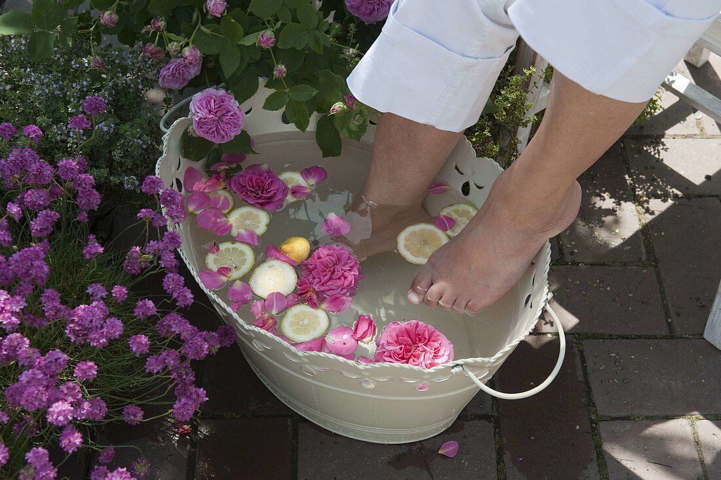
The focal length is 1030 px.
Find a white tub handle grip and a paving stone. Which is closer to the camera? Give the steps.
White tub handle grip: at (537, 387), depth ≈ 91.4 cm
Paving stone: at (397, 458), depth ≈ 107.4 cm
Compare the depths: 91.4 < 107.4
Answer: white tub handle grip
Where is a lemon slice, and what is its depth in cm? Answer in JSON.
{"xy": [304, 323], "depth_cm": 107.4}
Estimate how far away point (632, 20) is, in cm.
78.6
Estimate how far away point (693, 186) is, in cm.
130.3
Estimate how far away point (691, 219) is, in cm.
127.0
